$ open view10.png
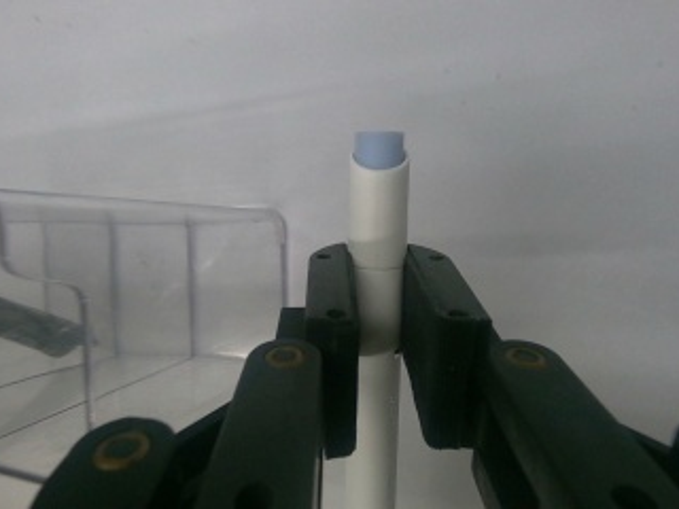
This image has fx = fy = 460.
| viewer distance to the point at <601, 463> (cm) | 4.9 |
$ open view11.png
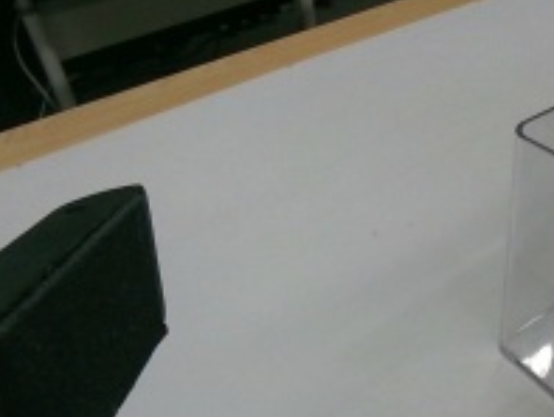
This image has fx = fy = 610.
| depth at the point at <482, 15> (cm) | 51.8 |
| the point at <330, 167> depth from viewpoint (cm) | 36.5 |
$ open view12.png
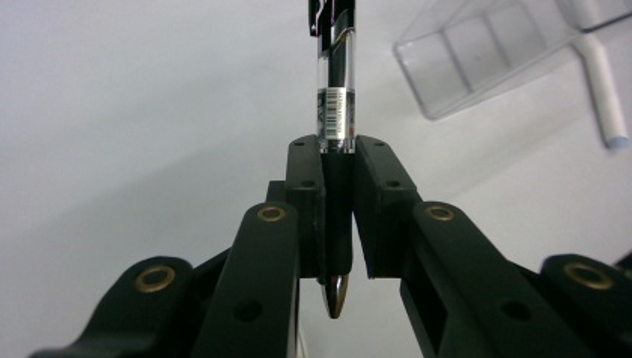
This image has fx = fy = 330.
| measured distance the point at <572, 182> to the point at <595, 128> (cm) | 5.1 |
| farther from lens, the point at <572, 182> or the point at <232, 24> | point at <572, 182> |
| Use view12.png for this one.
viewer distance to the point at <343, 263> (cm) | 10.0 |
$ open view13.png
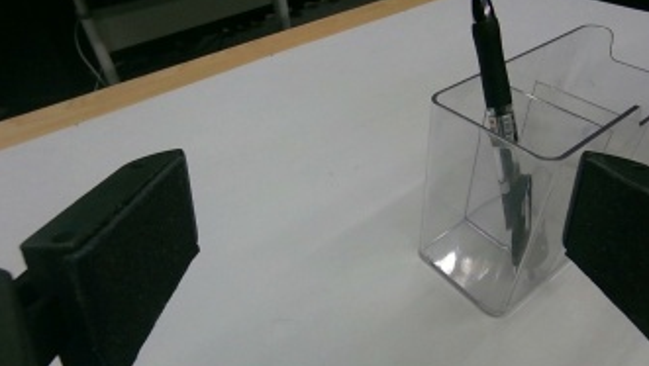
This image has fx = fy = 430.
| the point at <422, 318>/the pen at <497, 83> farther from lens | point at <422, 318> |
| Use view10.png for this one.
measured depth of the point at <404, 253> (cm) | 9.0 |
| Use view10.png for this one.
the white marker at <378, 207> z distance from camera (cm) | 8.5 |
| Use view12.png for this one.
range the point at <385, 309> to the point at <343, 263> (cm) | 11.0 |
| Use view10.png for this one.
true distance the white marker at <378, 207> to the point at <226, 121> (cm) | 10.9 |
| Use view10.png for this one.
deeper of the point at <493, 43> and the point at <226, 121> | point at <226, 121> |
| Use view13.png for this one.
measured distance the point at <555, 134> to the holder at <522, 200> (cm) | 8.5 |
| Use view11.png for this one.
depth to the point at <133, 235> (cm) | 8.5 |
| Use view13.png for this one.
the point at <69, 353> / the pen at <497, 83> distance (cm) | 14.2 |
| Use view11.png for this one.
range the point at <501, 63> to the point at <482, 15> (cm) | 10.2 |
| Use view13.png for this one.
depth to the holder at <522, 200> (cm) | 16.0 |
